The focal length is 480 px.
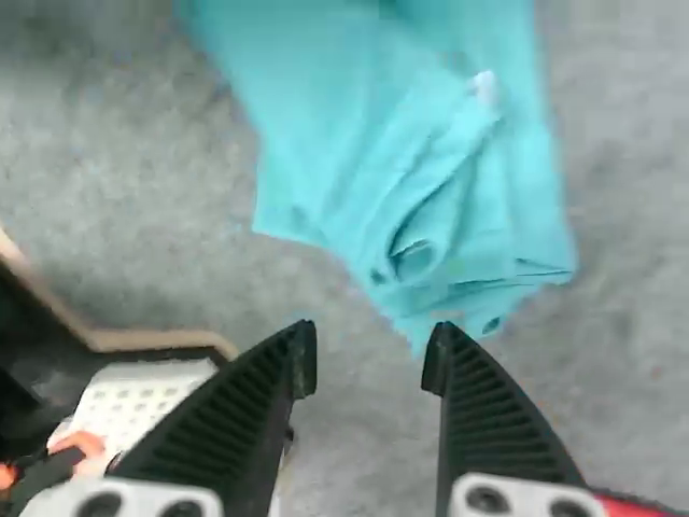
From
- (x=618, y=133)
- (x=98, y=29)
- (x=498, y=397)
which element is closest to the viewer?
(x=498, y=397)

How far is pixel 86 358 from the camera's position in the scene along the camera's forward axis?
23.6 centimetres

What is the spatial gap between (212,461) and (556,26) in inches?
7.73

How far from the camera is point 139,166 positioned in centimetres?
20.4

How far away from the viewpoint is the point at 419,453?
26.6 cm

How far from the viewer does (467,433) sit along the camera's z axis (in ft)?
0.300

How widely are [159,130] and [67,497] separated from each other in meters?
0.160

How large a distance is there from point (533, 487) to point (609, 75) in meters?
0.183

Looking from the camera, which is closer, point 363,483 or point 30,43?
point 30,43

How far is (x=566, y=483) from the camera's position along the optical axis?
80 mm

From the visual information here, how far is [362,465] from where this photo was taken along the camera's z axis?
0.267 metres

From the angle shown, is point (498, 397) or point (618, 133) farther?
point (618, 133)

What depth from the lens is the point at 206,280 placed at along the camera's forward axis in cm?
22.4

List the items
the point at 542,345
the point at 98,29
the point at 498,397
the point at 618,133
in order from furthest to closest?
the point at 542,345 > the point at 618,133 > the point at 98,29 > the point at 498,397

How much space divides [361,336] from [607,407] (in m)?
0.139

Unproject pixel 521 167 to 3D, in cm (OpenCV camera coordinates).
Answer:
(7.2, -4.0, 21.1)

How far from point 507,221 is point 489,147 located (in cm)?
3.5

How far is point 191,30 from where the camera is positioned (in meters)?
0.186

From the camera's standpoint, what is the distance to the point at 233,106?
19.7 cm

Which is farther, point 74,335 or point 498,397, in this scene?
point 74,335

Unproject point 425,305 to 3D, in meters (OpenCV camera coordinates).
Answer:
(0.034, 0.022, 0.232)

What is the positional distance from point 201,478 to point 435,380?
0.202 feet

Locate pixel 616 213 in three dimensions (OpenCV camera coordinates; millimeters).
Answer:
(118, -20, 220)
